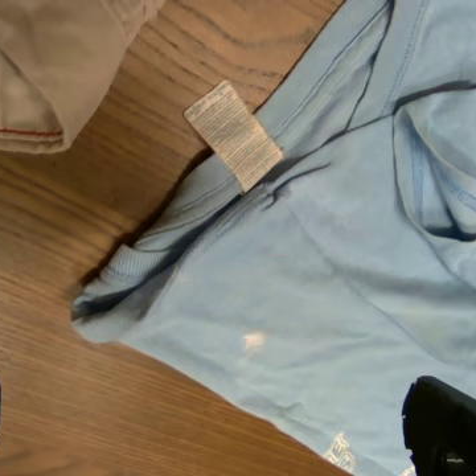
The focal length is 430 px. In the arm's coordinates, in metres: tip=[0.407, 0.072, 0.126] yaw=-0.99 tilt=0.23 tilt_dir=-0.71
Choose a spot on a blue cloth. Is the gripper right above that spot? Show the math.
Blue cloth: pixel (413, 258)
Where the gripper would land: (146, 207)
Offset right in the picture ~ 0.154 m
Offset up in the picture ~ -0.038 m
Picture right, in the arm's axes = (cos(yaw), sin(yaw)) = (cos(-0.99), sin(-0.99)) = (0.549, -0.836)
Picture up, in the arm's axes = (-sin(yaw), cos(yaw)) = (0.836, 0.549)
Move = offset right * picture right + offset up * picture up = 0.154 * (0.549, -0.836) + (-0.038) * (0.836, 0.549) = (0.053, -0.150) m
Target = tip + move = (0.407, 0.072) + (0.053, -0.150) = (0.460, -0.078) m
Distance to move = sqrt(0.053**2 + (-0.150)**2) = 0.159 m
Lined up (within 0.02 m)? 0.159 >= 0.02, so no
